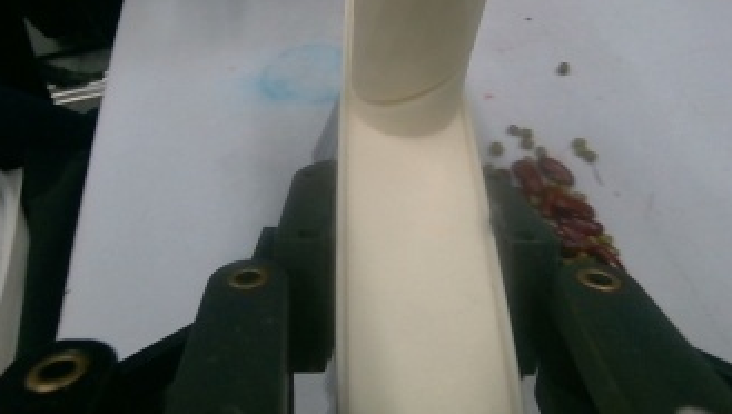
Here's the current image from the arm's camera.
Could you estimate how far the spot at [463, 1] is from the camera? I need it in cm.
7.9 centimetres
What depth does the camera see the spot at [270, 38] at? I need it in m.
0.255 metres
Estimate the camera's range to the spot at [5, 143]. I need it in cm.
26.3 centimetres
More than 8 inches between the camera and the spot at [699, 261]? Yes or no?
No
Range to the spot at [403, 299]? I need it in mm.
78 millimetres
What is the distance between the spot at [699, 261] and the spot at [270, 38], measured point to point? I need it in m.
0.216 metres
